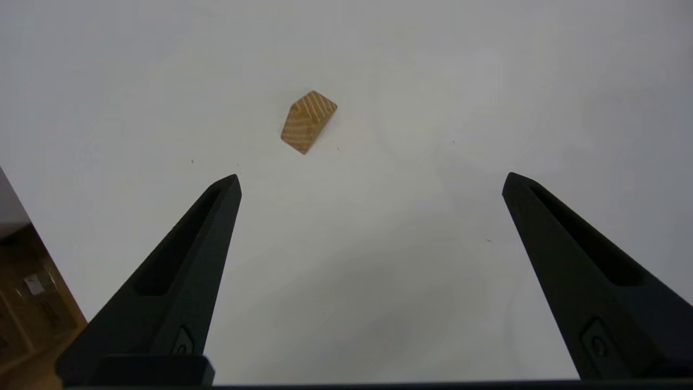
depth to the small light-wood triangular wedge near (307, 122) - 10.3 in.
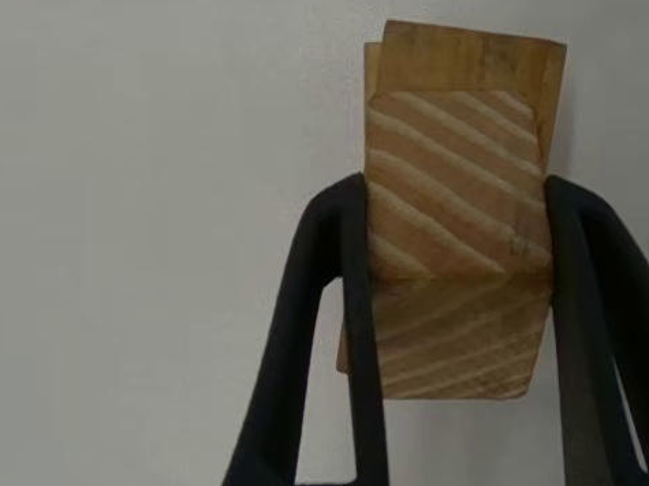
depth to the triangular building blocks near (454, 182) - 4.7 in.
